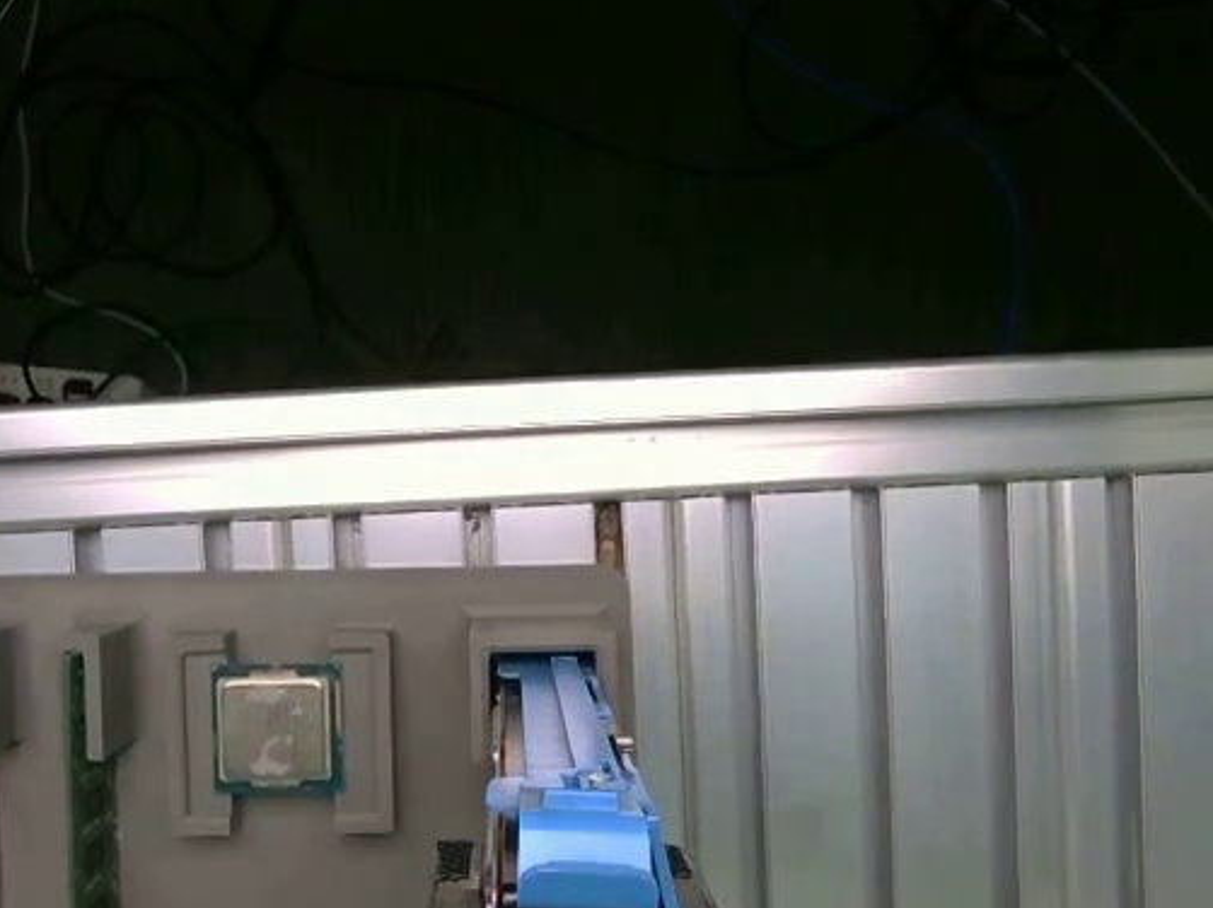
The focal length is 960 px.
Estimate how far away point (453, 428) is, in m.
0.292
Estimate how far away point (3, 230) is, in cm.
111.4
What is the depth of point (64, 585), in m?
0.283
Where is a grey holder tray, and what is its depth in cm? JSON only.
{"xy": [411, 614], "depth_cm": 28.4}
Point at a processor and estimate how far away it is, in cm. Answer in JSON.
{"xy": [276, 728], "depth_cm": 27.2}
